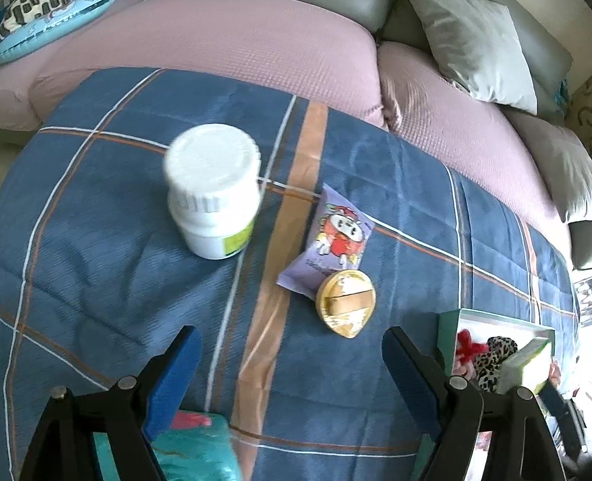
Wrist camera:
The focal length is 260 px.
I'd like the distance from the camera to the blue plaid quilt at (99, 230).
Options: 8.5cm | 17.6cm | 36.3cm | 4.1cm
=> 17.6cm
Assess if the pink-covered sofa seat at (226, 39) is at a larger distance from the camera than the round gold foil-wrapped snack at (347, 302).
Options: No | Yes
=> Yes
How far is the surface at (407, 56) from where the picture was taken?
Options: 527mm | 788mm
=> 527mm
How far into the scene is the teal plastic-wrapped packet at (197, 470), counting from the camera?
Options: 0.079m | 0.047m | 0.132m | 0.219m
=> 0.079m
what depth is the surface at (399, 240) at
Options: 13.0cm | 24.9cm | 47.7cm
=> 24.9cm
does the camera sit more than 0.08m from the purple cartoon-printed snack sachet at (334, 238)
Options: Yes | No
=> Yes
